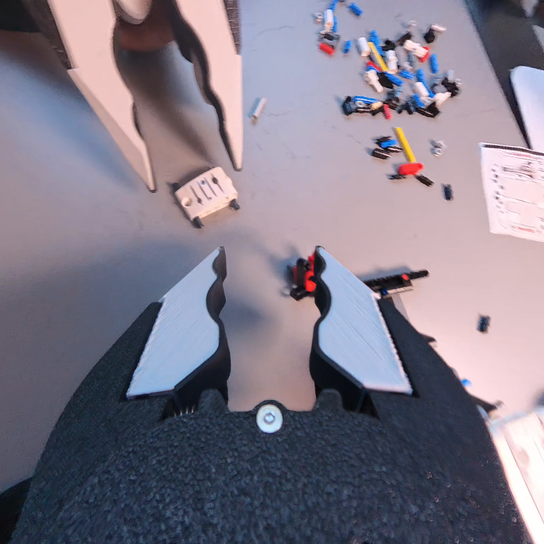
<question>distance camera the spot at pixel (436, 206)
A: 225mm
B: 495mm</question>
<answer>A: 225mm</answer>
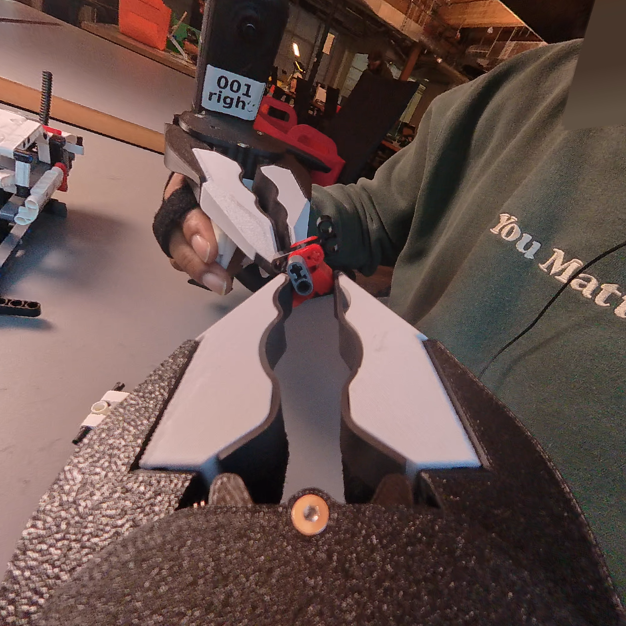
<question>distance camera the spot at pixel (263, 229)
A: 155mm
B: 563mm
C: 1074mm
D: 295mm</question>
<answer>A: 155mm</answer>
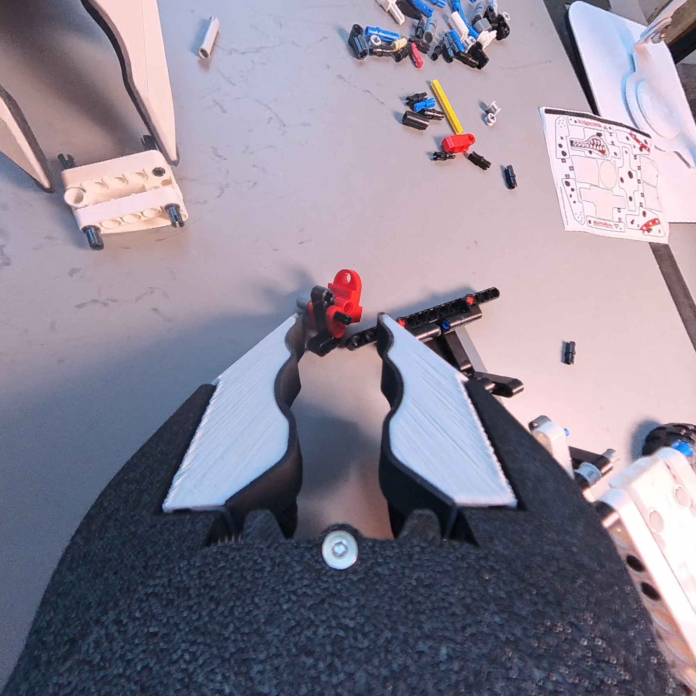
<question>distance camera the spot at pixel (396, 482)
A: 35mm
B: 17mm
C: 72mm
D: 8mm</question>
<answer>C: 72mm</answer>
